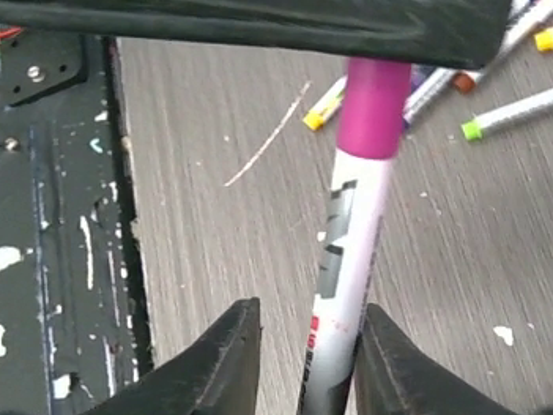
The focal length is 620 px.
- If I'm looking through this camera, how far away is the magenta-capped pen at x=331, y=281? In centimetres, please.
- About 11.7 cm
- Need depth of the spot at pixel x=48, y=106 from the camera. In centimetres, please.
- About 45.0 cm
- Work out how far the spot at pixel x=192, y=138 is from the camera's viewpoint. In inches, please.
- About 15.5 in
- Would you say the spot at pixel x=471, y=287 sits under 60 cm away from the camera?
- Yes
